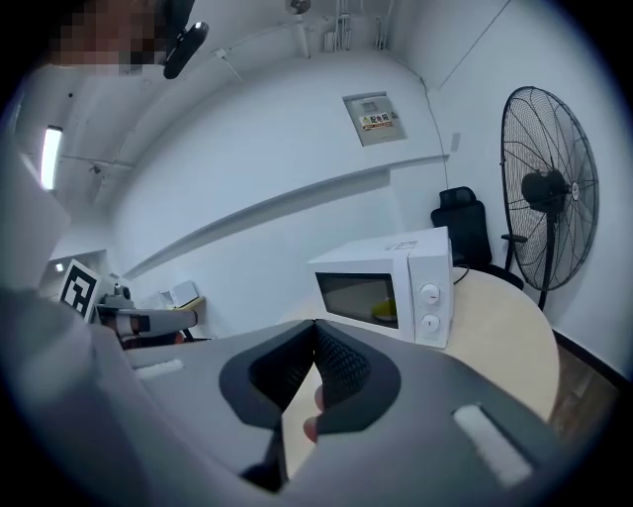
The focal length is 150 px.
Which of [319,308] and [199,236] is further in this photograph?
[199,236]

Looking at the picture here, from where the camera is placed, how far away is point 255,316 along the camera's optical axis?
154.7cm

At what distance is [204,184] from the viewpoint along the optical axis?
124.7 cm

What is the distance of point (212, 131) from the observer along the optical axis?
1157 mm

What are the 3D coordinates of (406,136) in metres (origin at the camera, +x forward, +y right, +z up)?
(1.029, 0.799, 0.992)

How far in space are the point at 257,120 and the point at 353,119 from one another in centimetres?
90.1

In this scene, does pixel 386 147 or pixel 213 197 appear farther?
pixel 213 197

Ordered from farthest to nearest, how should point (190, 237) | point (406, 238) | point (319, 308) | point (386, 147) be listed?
point (190, 237), point (386, 147), point (319, 308), point (406, 238)

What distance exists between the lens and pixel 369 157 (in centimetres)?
109.3

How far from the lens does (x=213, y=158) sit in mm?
1202

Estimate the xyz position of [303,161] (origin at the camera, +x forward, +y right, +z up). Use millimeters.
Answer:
(1148, -120, 716)

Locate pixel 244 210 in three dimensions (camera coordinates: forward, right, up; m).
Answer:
(1.306, -0.686, 0.348)

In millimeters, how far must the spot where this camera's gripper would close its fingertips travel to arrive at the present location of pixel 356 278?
312

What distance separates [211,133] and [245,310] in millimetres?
2017

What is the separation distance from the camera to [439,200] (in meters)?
1.106

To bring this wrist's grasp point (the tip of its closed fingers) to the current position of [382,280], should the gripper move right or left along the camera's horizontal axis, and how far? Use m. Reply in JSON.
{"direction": "right", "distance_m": 0.163}

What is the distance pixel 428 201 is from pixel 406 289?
4.170ft

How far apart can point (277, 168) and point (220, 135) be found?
822mm

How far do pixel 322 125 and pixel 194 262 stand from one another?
207.6 cm

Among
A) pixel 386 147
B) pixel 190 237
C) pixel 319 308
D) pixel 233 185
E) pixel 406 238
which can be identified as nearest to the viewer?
pixel 406 238

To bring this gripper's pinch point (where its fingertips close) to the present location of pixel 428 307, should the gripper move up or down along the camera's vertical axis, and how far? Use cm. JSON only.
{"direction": "down", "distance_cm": 7.5}

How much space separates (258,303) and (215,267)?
65.8cm

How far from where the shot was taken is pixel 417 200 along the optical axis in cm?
114.3

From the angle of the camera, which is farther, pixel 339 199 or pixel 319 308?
pixel 339 199

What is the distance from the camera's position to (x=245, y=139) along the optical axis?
1153mm

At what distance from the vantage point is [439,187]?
108.9 centimetres

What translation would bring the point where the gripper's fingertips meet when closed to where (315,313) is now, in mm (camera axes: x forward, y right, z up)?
(547, -4, -252)
